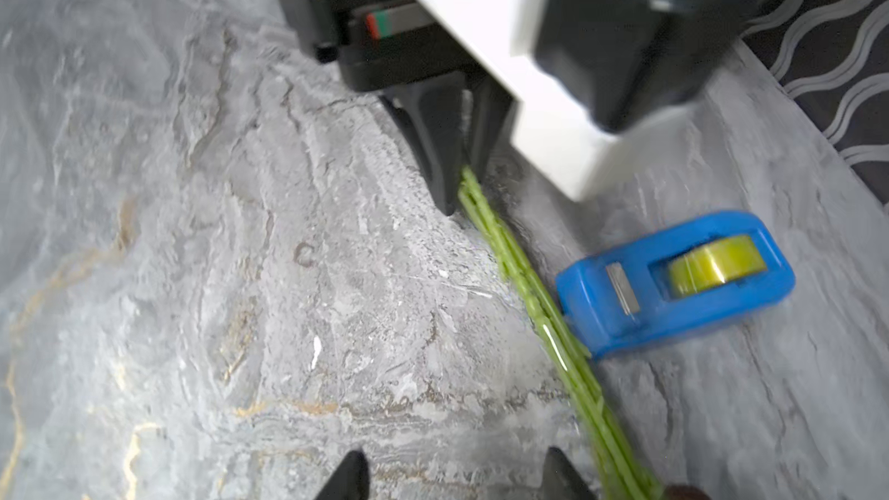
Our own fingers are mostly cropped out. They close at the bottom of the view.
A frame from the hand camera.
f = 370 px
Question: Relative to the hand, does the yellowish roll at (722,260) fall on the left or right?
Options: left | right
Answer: right

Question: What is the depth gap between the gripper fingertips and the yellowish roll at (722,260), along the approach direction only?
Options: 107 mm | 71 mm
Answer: 107 mm

